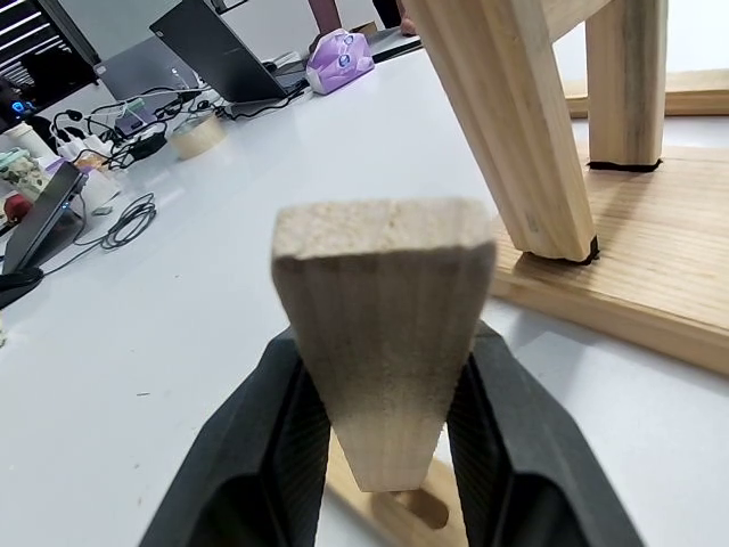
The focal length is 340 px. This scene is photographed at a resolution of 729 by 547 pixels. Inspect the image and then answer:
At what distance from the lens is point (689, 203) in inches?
7.10

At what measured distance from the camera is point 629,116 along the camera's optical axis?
191 millimetres

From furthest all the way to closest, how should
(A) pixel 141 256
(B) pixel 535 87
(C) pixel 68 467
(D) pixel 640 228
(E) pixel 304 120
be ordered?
1. (E) pixel 304 120
2. (A) pixel 141 256
3. (C) pixel 68 467
4. (D) pixel 640 228
5. (B) pixel 535 87

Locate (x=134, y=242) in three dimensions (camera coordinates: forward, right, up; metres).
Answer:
(0.491, -0.343, 0.078)

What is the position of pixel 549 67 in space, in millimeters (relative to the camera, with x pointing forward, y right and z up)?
(114, 56, 75)

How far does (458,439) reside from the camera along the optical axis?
7.6 centimetres

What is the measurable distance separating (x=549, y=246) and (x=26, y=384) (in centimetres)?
46.5

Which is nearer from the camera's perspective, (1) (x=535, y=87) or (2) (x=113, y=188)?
(1) (x=535, y=87)

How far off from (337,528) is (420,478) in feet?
0.203

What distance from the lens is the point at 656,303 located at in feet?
0.495

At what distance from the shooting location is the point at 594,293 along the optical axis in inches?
6.51

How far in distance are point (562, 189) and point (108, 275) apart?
1.696 ft

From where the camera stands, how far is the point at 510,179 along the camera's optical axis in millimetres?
151

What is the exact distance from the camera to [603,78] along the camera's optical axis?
0.186 m

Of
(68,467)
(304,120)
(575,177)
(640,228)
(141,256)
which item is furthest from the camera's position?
(304,120)

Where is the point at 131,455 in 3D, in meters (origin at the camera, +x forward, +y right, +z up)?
(0.227, -0.161, -0.104)

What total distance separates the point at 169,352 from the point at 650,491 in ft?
1.046

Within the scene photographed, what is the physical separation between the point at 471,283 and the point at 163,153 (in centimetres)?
102.0

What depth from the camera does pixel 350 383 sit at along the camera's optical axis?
0.217 ft

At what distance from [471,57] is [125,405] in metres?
0.310

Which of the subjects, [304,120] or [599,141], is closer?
[599,141]

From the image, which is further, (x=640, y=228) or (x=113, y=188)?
(x=113, y=188)

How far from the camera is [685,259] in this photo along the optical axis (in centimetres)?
16.0
